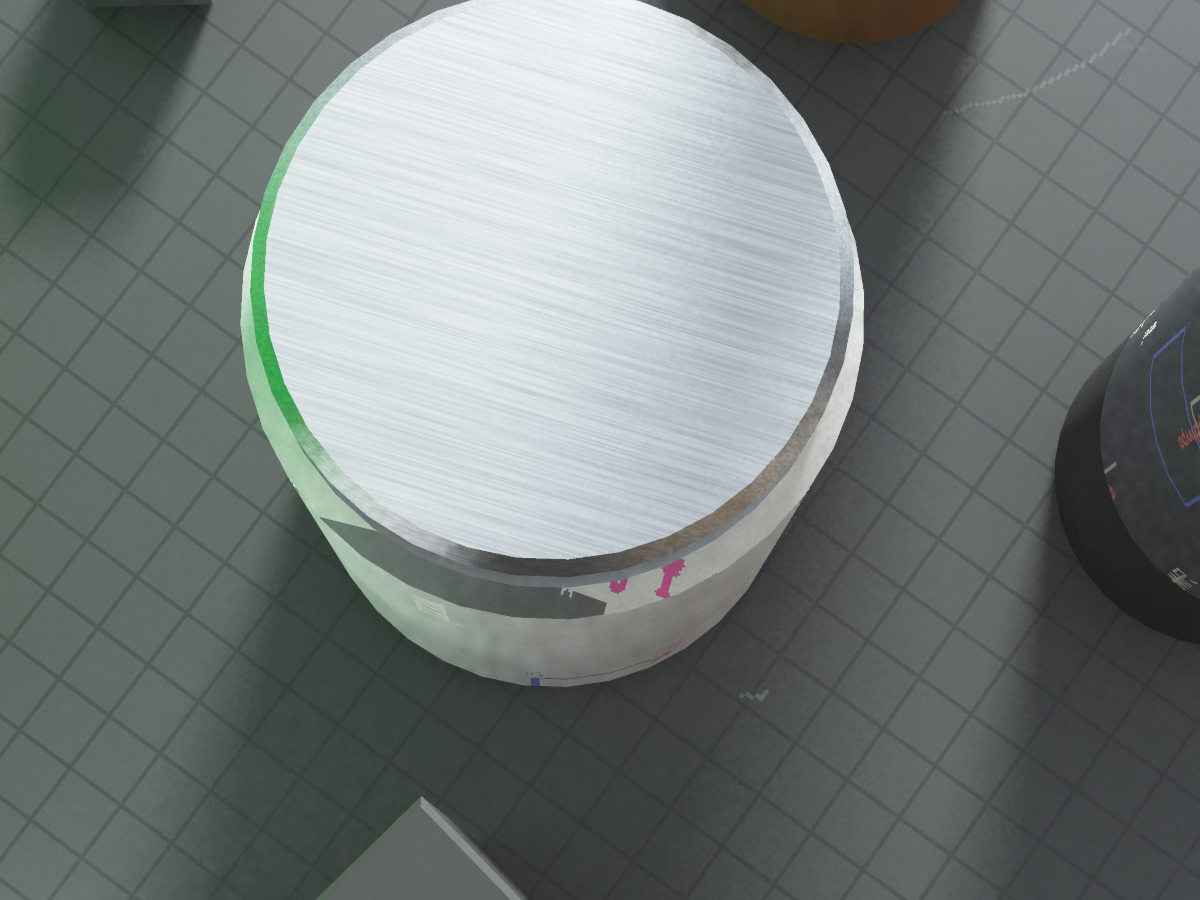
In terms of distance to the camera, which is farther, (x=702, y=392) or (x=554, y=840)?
(x=554, y=840)

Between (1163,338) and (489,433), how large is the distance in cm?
11.5

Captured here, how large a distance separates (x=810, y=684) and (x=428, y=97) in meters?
0.161

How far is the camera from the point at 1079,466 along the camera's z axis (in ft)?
1.449

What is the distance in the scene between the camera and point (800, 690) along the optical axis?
45.6cm

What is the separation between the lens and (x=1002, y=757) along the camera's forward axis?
1.492 ft

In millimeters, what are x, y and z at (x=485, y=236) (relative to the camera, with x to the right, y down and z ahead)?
(-15, -27, 332)

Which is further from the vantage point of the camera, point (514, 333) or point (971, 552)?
point (971, 552)

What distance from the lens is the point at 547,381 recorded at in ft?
1.077

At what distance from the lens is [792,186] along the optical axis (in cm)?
33.3

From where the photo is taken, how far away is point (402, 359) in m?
0.329

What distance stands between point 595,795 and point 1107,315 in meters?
0.127

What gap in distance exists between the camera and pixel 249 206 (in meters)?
0.470

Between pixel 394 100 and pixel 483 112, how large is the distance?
0.038ft

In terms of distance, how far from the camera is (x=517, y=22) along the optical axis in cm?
33.7

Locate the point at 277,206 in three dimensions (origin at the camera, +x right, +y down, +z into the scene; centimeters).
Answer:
(-4.1, -3.1, 33.2)
